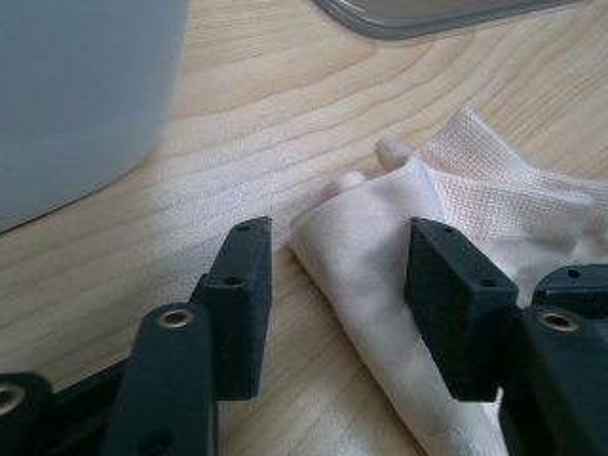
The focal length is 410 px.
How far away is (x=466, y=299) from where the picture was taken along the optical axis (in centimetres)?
7.1

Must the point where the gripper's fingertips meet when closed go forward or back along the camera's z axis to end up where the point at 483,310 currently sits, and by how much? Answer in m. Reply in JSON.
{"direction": "back", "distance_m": 0.044}

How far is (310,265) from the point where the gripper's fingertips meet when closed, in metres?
0.008

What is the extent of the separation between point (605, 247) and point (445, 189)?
68 mm

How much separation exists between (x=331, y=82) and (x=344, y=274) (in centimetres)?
9.9

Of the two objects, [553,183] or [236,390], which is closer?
[236,390]

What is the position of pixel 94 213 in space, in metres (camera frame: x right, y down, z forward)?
(-0.056, -0.004, 0.109)

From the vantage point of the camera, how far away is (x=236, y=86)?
0.488 ft

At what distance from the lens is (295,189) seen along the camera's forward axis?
0.449 ft

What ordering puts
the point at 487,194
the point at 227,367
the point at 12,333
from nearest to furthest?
the point at 227,367 → the point at 12,333 → the point at 487,194

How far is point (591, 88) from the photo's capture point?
25.6 centimetres

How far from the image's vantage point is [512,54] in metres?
0.238

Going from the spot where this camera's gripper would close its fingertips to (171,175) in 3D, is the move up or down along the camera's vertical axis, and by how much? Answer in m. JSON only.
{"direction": "up", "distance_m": 0.023}

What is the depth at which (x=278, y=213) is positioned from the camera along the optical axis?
130mm

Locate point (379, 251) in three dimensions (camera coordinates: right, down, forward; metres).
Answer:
(0.018, 0.006, 0.101)

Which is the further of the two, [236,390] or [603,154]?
[603,154]

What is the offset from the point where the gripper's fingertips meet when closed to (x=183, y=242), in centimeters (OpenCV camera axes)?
(-4.2, -0.4, 0.1)

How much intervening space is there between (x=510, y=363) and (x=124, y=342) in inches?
3.25

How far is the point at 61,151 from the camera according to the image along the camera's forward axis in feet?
0.279

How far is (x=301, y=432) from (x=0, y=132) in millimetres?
91

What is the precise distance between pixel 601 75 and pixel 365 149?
0.714ft

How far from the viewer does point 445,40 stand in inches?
8.57

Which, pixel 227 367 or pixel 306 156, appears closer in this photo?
pixel 227 367

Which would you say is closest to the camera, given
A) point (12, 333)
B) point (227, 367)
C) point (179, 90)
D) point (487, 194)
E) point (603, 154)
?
point (227, 367)

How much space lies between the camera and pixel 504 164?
0.120 meters

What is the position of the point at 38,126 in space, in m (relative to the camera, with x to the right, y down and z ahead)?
(-0.048, -0.019, 0.074)

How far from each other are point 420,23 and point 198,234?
0.168 metres
